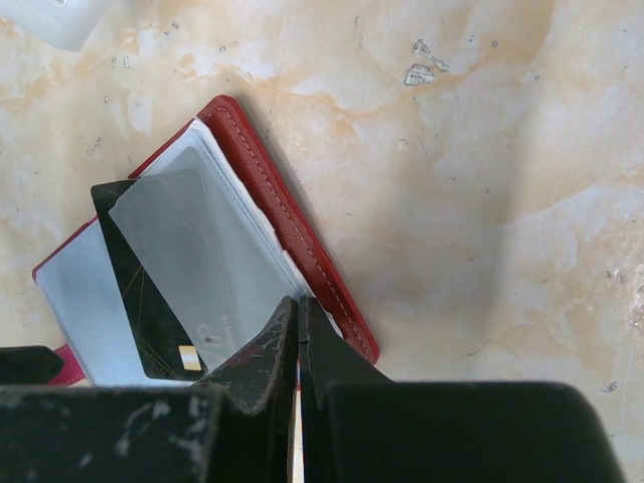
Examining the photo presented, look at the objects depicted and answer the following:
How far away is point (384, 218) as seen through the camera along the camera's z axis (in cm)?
13.6

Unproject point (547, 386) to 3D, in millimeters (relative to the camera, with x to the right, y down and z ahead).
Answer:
(18, 12, 35)

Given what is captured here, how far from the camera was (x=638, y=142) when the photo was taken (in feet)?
0.341

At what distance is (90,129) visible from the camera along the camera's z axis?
0.184 m

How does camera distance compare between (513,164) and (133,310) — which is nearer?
(513,164)

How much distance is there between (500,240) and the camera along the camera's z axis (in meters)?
0.123

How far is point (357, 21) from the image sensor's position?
125 millimetres

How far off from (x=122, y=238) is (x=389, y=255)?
10.7 centimetres

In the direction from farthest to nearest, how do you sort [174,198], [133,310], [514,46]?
1. [133,310]
2. [174,198]
3. [514,46]

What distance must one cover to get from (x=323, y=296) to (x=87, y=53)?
0.138 m

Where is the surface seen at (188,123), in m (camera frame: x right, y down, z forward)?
(-0.047, -0.041, 0.151)

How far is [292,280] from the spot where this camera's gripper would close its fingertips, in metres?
0.009

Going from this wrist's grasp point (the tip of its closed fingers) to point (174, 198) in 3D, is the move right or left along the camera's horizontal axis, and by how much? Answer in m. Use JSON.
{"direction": "left", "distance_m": 0.047}

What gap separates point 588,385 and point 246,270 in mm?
112

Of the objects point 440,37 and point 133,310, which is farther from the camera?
point 133,310

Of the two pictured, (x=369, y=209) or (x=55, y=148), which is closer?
(x=369, y=209)

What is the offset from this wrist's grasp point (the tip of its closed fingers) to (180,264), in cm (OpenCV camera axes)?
(-4.7, -1.3, 1.6)

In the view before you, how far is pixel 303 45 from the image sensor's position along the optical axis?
0.440 feet

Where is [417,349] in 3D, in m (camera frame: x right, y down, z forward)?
(0.031, 0.035, 0.143)

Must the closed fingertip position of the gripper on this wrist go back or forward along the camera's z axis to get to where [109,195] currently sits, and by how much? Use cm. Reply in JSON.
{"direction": "forward", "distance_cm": 1.9}

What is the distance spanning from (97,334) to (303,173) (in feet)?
0.431

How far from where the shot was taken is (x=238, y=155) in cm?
14.7

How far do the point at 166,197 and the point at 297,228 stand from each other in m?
0.052

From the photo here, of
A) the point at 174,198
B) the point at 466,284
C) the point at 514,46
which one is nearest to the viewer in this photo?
the point at 514,46

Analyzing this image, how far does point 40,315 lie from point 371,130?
0.707 ft

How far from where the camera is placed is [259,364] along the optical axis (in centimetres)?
8.7

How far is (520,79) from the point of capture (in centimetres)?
11.1
